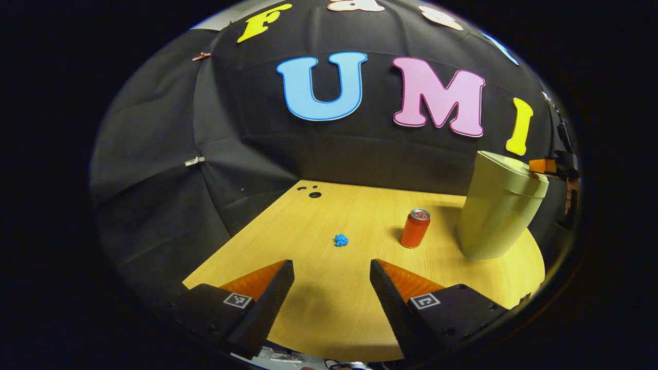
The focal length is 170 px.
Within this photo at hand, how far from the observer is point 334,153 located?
0.653 meters

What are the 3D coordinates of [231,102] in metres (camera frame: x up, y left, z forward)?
(0.471, 0.463, 0.569)

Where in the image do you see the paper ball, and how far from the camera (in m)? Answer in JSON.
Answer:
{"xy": [340, 240], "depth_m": 0.421}

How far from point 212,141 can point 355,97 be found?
65.9 centimetres

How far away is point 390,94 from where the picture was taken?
1.438 feet

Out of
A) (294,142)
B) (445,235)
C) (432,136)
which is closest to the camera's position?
(445,235)

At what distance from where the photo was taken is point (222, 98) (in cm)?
54.4

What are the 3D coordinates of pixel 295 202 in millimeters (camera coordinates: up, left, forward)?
(-56, 134, 649)

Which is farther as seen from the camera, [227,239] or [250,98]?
[227,239]

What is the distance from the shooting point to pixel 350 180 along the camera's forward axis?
0.723 m

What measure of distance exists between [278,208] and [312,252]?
0.920ft

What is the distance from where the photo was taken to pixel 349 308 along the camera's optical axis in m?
0.236

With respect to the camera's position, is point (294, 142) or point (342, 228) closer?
point (342, 228)

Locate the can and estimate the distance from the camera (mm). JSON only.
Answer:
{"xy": [414, 228], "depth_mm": 356}

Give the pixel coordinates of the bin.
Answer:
(501, 205)

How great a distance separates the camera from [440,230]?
42.6 cm

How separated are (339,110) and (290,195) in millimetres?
444

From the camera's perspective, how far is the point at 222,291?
0.070 meters

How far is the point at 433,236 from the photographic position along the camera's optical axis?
0.407 metres

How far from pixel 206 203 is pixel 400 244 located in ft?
2.725
